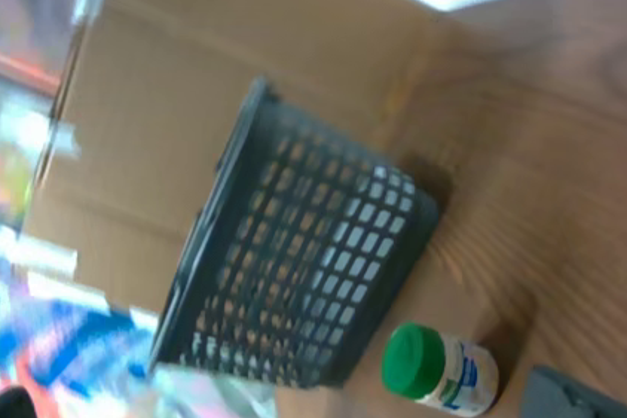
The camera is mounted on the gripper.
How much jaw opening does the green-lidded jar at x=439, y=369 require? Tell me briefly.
Probably around 61 millimeters.
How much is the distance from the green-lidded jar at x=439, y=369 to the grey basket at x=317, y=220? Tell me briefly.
Close to 239 millimeters.
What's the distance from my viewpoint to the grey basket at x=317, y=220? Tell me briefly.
Depth: 585 millimeters.
